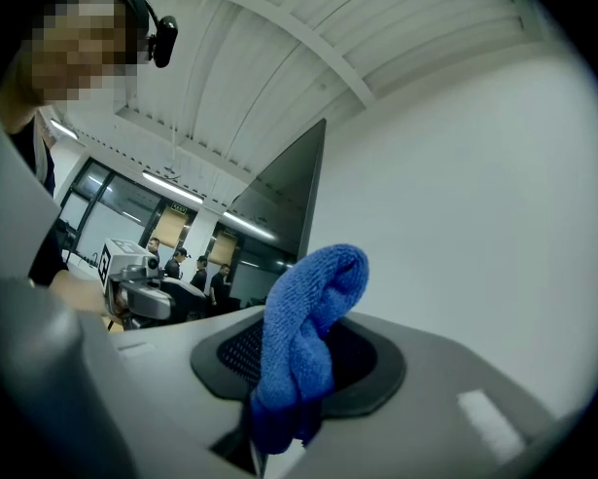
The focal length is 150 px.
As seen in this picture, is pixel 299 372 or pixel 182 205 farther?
pixel 182 205

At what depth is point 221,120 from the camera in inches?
49.37

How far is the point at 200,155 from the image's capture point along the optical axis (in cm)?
159.2

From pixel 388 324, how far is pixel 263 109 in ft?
5.698

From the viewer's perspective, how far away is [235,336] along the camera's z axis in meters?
0.064

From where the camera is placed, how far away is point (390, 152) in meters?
0.602

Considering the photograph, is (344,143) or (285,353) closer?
(285,353)

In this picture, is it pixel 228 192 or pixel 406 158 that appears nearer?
pixel 406 158

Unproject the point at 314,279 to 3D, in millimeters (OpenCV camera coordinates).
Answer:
(7, 19, 68)

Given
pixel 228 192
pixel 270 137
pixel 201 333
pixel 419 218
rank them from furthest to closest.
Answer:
pixel 228 192
pixel 270 137
pixel 419 218
pixel 201 333

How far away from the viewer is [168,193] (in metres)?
2.573

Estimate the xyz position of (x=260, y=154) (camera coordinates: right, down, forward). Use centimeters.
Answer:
(-49.8, -108.3, 168.8)

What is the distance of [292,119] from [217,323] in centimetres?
168.3

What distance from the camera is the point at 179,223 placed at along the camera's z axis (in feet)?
9.285

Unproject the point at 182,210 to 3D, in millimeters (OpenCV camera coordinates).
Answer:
(-2572, -622, 2727)

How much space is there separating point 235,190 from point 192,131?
125.6 cm

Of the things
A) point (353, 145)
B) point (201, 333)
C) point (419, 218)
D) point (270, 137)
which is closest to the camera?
point (201, 333)

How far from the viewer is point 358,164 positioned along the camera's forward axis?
765 mm

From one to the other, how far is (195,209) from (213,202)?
1.622ft

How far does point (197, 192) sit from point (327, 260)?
368.1cm

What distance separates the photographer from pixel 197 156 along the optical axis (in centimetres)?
156.9

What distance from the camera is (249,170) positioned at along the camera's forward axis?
79.05 inches

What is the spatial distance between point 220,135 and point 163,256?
2802mm
